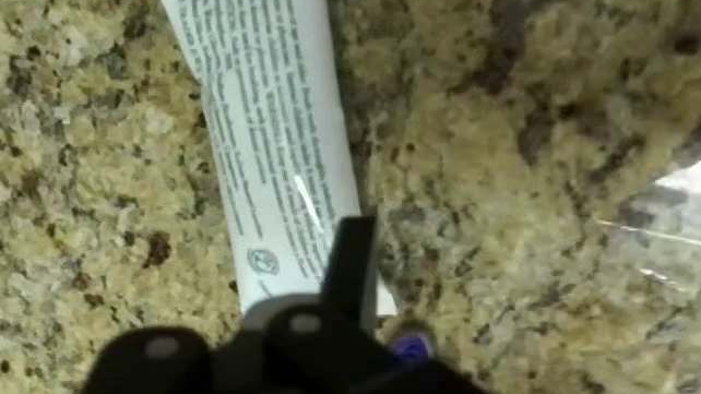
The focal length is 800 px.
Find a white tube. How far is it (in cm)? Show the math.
Pixel: (257, 45)
Endpoints: (176, 41), (329, 18)
Apparent size = sqrt((329 - 176)**2 + (41 - 18)**2) = 155 px
Real size ~ 4.4 cm
Depth = focal length * real size / apparent size = 800 * 4.4 / 155 = 22.7 cm
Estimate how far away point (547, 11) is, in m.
0.222
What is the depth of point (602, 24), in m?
0.220
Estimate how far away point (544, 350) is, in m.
0.246
